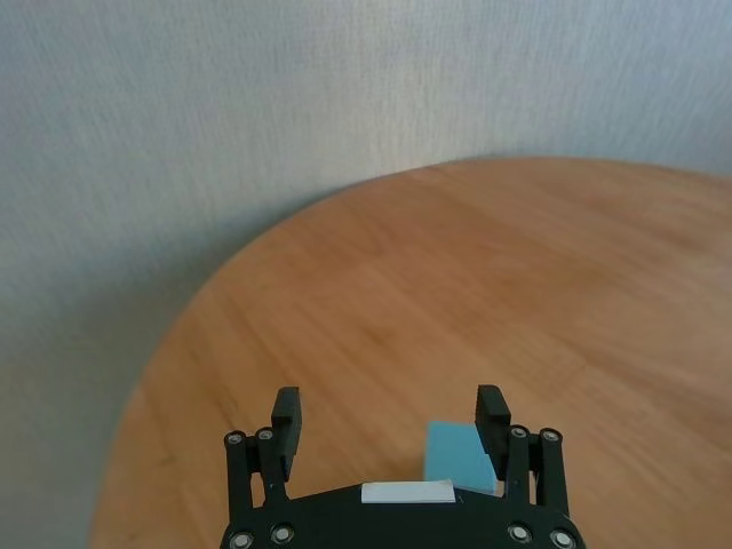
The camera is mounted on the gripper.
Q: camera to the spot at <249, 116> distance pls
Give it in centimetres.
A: 39.0 cm, roughly.
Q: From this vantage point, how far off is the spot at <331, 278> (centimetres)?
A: The spot at <331, 278> sits about 35.0 cm away.
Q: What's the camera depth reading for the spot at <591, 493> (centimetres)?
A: Roughly 20.7 cm from the viewpoint.
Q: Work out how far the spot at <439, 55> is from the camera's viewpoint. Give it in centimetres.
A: Somewhere near 42.5 cm.
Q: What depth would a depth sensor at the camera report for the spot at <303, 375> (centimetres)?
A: Depth: 27.6 cm.
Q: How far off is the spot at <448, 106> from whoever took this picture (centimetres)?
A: The spot at <448, 106> sits about 46.0 cm away.
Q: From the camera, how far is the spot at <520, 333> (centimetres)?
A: Estimated at 28.8 cm.
